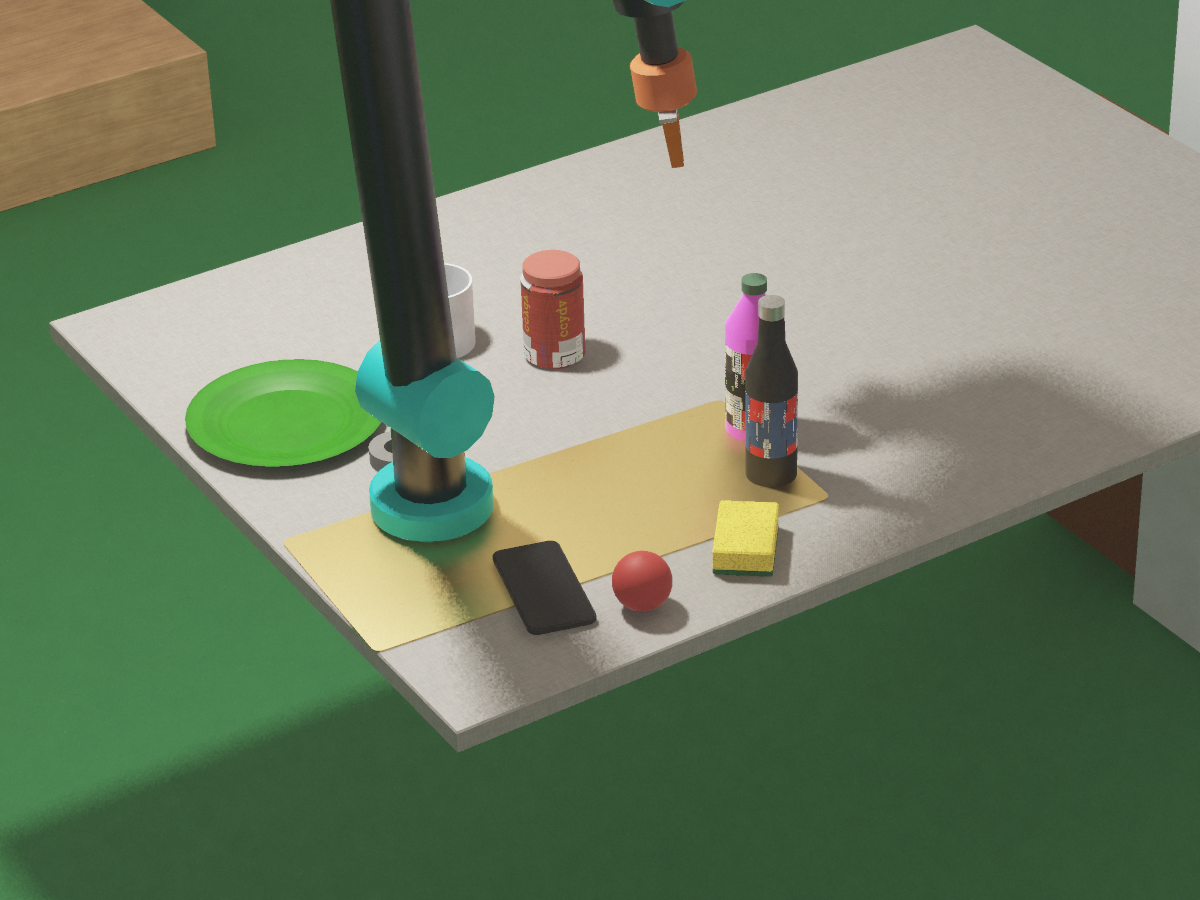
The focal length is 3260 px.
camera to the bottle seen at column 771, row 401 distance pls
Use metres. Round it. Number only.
3.7
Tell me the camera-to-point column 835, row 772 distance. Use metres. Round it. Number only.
4.8
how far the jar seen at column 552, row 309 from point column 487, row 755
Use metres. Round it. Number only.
1.1
